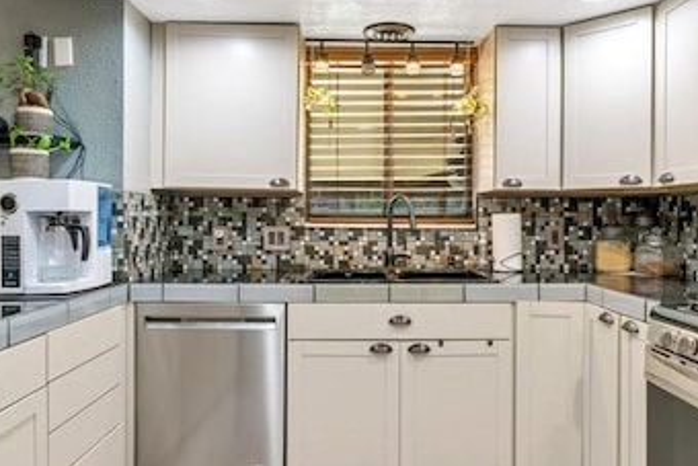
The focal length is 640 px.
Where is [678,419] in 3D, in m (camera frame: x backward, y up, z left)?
(-1.75, -0.53, -0.94)

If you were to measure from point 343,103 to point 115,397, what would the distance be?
1787 mm

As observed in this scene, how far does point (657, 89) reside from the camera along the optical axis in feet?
8.21

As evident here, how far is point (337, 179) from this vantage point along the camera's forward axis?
3397 millimetres

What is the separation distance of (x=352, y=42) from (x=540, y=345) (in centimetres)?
181

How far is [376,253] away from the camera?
329cm

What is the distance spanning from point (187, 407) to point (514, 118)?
1.88 metres

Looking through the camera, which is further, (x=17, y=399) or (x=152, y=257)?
(x=152, y=257)

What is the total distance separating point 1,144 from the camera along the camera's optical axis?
2667 millimetres

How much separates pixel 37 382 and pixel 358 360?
1.16m

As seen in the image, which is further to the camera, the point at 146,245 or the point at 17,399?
the point at 146,245

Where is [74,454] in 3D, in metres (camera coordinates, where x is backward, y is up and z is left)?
(-2.14, -0.70, 0.86)

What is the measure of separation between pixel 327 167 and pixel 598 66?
56.2 inches

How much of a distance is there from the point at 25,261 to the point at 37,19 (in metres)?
1.07

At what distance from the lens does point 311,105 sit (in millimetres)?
3300

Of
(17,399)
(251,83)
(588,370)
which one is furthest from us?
(251,83)

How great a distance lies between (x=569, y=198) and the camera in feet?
10.4

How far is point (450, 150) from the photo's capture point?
3356 millimetres

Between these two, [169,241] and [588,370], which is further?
[169,241]

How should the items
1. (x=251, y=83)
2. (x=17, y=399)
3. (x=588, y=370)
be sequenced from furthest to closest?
(x=251, y=83), (x=588, y=370), (x=17, y=399)

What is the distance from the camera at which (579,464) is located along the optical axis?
8.32ft

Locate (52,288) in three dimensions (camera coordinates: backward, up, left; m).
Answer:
(-2.29, -0.19, 0.99)

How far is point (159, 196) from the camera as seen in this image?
3214 mm
